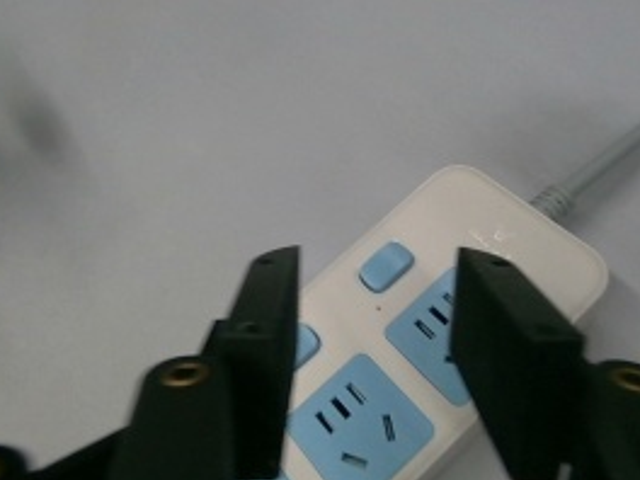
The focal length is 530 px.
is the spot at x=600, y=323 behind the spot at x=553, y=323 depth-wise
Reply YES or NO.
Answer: YES
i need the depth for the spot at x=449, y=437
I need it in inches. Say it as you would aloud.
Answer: six inches
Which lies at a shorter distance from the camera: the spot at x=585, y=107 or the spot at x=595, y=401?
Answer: the spot at x=595, y=401
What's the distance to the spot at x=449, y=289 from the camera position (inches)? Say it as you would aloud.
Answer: seven inches
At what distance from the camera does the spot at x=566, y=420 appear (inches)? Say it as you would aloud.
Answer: three inches
